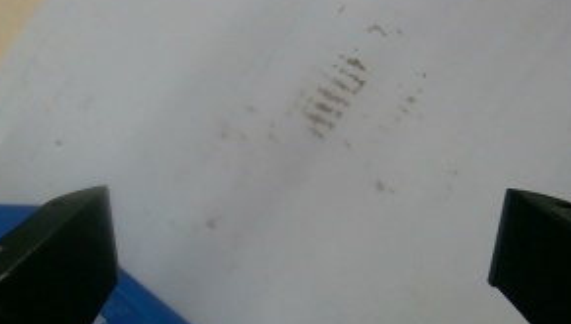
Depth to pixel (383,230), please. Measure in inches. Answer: about 13.8 in
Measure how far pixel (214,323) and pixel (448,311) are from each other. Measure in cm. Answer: about 19.2 cm
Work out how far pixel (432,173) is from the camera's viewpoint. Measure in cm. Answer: about 35.3 cm
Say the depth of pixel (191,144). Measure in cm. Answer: about 36.2 cm
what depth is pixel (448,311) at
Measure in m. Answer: about 0.343 m
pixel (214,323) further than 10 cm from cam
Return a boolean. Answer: true
